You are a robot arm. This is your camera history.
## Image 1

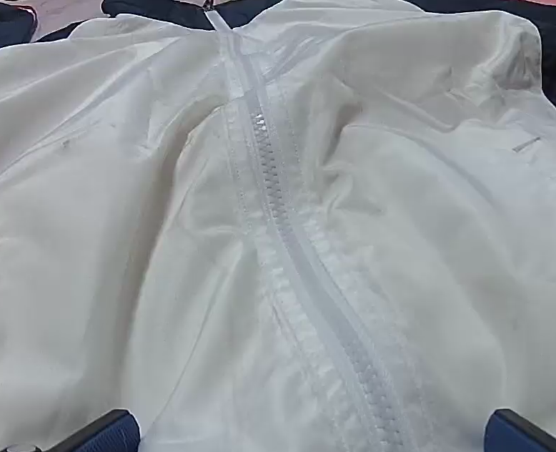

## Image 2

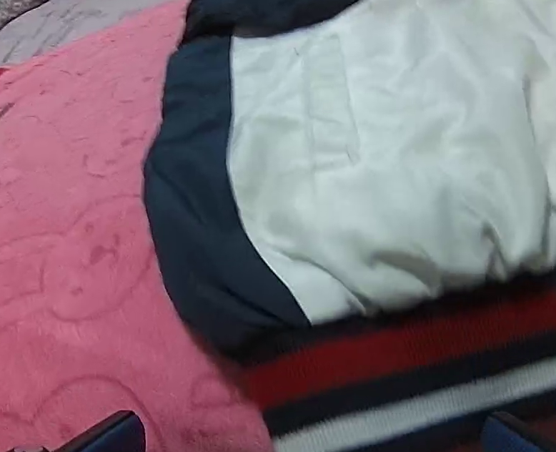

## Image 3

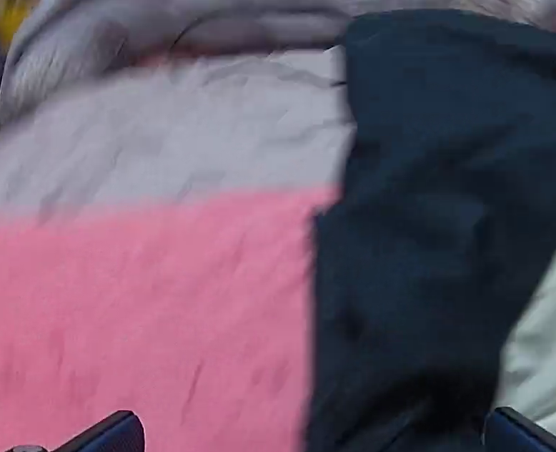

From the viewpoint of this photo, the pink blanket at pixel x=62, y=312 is 0.274 meters away.
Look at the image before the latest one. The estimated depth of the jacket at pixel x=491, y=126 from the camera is 0.188 meters.
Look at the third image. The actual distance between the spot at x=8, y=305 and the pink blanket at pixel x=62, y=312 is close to 0.047 meters.
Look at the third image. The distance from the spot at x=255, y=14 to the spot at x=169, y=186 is 0.469 meters.
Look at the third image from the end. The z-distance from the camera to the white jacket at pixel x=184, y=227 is 0.189 meters.
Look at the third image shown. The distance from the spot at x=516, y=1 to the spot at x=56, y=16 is 0.726 meters.
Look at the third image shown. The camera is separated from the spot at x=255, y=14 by 0.781 meters.
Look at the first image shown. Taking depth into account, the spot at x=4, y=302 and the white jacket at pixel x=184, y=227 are 0.068 meters apart.
